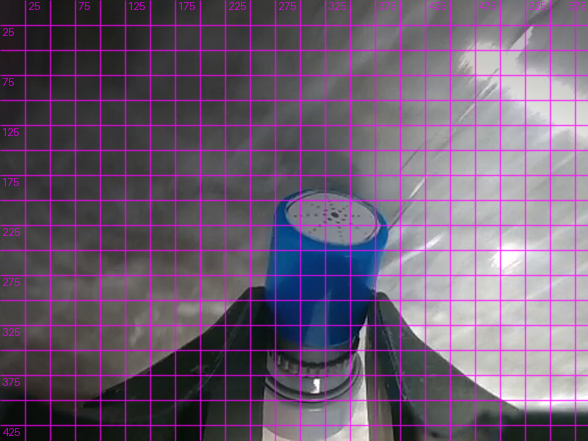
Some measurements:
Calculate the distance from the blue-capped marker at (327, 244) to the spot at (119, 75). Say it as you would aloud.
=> Seven centimetres
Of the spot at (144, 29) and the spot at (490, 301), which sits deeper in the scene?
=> The spot at (490, 301)
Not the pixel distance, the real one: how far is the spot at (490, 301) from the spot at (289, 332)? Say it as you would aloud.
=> Seven centimetres
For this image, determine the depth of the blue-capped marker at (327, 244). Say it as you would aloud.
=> Twelve centimetres
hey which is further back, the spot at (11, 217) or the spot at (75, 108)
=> The spot at (11, 217)
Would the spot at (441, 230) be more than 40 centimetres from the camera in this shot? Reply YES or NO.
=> NO
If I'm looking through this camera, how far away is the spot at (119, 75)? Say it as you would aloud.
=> Fourteen centimetres
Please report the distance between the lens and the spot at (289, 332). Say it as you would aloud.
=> Thirteen centimetres
